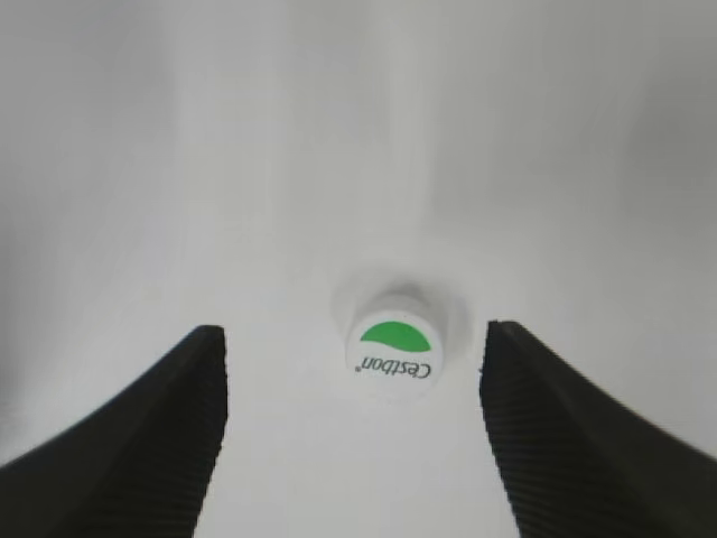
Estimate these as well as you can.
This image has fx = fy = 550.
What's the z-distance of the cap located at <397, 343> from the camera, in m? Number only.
0.164
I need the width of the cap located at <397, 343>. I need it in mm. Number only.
29
